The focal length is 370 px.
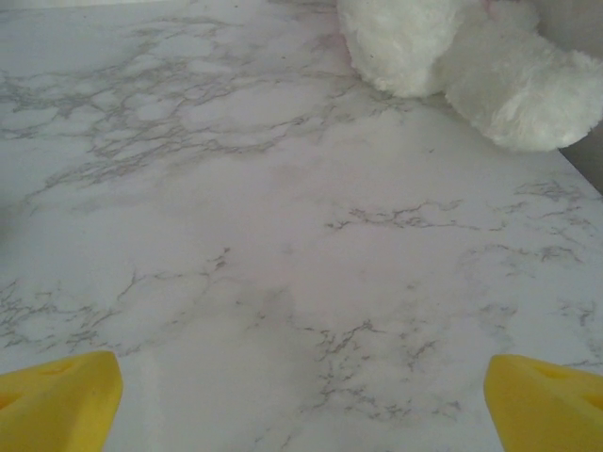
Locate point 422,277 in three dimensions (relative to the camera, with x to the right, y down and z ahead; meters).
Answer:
(0.072, 0.029, 0.219)

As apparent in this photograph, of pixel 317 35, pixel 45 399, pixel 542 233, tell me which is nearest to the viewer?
pixel 45 399

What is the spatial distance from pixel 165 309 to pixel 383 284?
0.12m

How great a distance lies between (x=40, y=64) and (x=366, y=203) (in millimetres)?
315

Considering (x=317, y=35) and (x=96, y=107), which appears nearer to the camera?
(x=96, y=107)

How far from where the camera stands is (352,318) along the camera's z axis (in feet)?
0.66

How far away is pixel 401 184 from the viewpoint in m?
0.26

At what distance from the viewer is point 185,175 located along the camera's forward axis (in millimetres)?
258

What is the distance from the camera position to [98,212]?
23.6 centimetres

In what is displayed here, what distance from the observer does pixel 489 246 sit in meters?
0.23

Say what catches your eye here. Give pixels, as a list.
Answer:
- white plush toy (452, 52)

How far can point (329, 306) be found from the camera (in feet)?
0.67

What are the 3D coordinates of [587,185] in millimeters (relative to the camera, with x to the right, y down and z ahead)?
(211, -33, 271)

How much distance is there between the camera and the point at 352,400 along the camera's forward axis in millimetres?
178

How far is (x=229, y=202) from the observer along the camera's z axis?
246mm

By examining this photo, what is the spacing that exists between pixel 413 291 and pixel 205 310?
0.384 ft

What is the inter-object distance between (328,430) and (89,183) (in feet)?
0.70

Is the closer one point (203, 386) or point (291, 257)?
point (203, 386)
